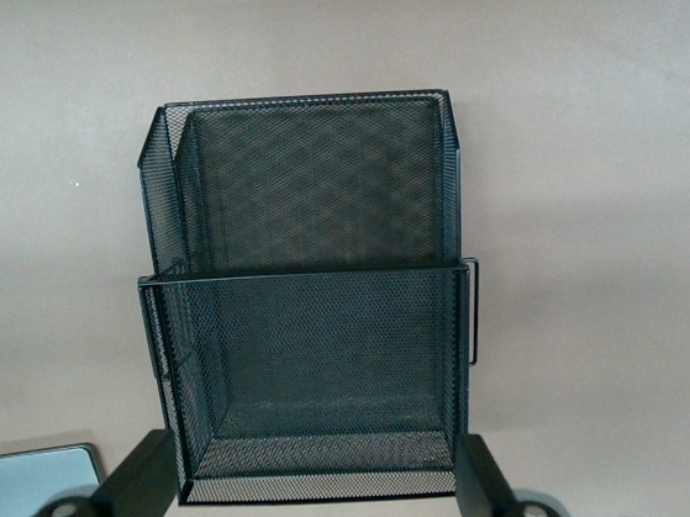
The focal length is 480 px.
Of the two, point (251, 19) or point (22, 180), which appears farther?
point (22, 180)

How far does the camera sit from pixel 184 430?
0.411 metres

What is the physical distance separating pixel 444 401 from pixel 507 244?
174 millimetres

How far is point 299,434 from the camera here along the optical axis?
509mm

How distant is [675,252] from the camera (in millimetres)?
494

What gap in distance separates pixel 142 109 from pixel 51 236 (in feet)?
0.556

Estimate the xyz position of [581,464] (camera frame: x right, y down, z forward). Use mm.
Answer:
(282, 245, 553)

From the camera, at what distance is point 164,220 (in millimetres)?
399

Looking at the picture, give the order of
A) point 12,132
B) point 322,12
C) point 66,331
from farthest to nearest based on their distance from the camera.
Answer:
point 66,331, point 12,132, point 322,12

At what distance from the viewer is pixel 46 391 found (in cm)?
54.8

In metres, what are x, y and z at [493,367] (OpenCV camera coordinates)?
(0.166, 0.122, 0.528)

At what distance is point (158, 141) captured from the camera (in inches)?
15.66

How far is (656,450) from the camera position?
0.546 meters

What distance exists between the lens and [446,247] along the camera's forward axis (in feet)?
1.446

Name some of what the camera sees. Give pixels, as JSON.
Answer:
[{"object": "black mesh basket", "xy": [312, 293]}]

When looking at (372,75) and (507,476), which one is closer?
(372,75)

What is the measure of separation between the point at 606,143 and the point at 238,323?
42.2 cm

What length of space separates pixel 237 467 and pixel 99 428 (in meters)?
0.231
